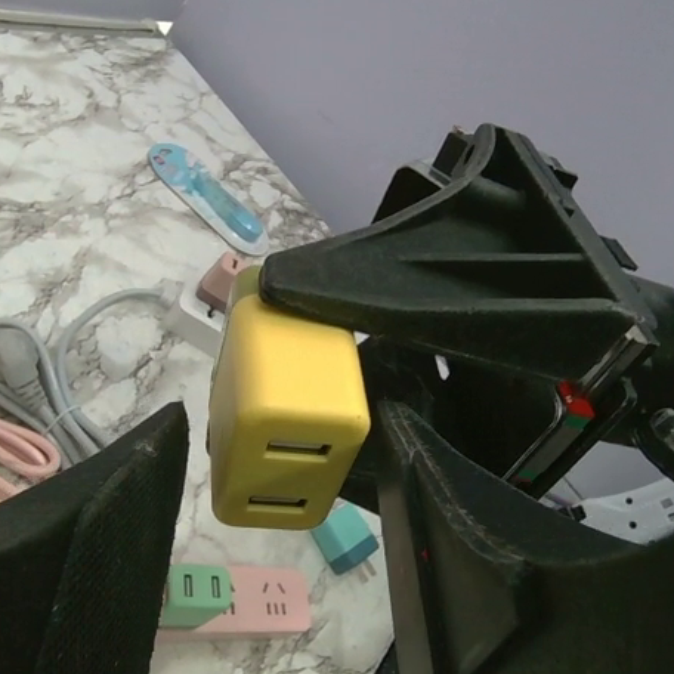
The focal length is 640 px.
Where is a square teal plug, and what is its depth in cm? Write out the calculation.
Pixel: (198, 583)
Edges: (196, 565), (196, 625)
Span in the image = 625 - 565 = 60 px
Real span: about 3.6 cm
Depth = focal length * real span / span in the image = 640 * 3.6 / 60 = 38.4 cm
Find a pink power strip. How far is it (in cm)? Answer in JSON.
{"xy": [268, 615], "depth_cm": 43.7}
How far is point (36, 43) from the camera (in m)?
0.689
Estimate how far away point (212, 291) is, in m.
0.561
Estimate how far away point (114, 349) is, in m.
0.520
